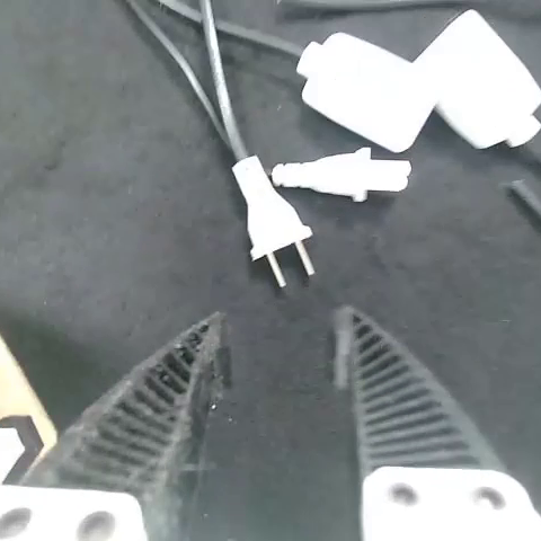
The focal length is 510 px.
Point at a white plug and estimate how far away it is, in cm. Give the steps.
Pixel: (351, 175)
Opposite edges: (300, 187), (409, 165)
Apparent span = √((409 - 300)² + (187 - 165)²) = 111 px
True span ≈ 4.4 cm
Depth = focal length · true span / apparent span = 510 · 4.4 / 111 = 20.2 cm
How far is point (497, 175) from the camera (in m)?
0.223
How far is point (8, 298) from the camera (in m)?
0.206
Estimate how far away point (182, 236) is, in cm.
21.2
